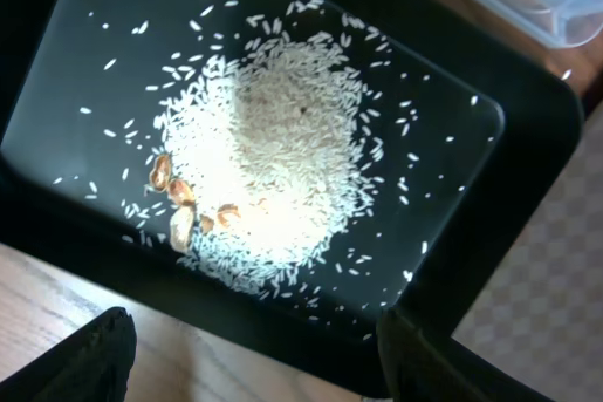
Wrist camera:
> How much left-right adjustment before the fingers are lined up with the black tray at [514, 133]?
About 148 mm right, I think.
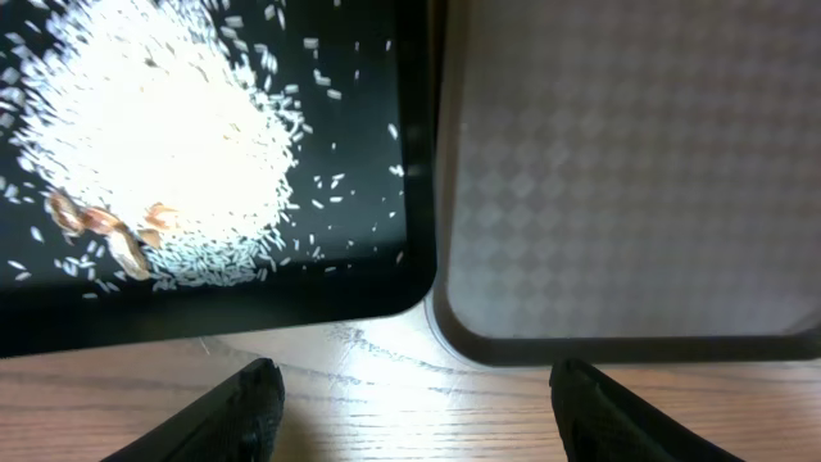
> How much left-right adjustment before the fingers are lined up with the black tray at [53, 321]?
About 174 mm left, I think.
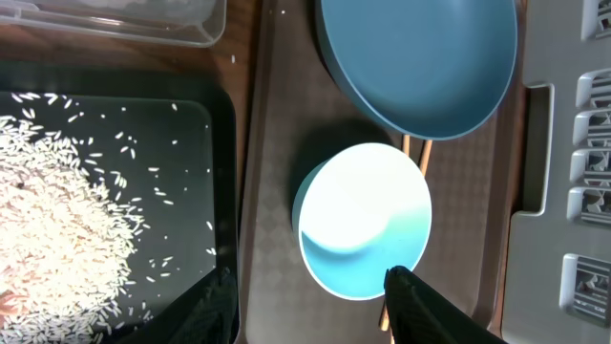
> How much left-right adjustment before the fingers are lined up with the black tray at [102, 89]?
About 133 mm left, I think.
